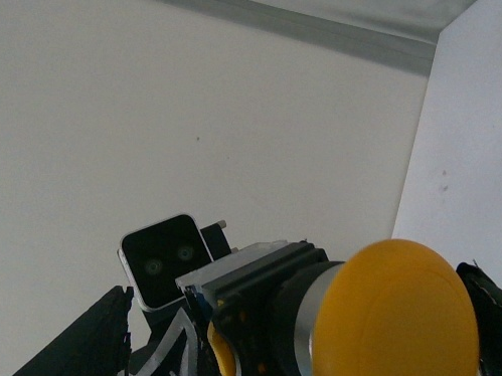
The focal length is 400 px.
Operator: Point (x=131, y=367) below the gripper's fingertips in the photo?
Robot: Yes.
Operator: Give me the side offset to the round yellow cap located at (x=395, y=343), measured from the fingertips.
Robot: Right by 19 millimeters.
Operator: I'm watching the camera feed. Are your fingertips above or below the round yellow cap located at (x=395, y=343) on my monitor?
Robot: Above.
